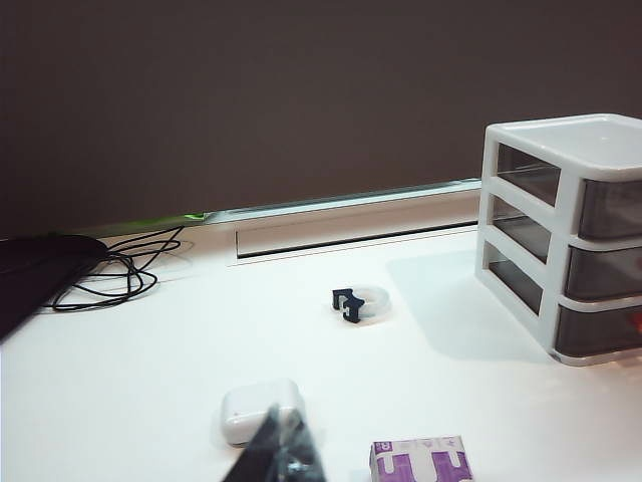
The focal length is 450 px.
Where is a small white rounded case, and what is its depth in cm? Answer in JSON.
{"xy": [262, 410], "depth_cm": 30.9}
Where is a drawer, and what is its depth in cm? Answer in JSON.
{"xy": [567, 236], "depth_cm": 33.2}
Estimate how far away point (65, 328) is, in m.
0.45
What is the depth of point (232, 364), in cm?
38.8
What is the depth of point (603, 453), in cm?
28.6
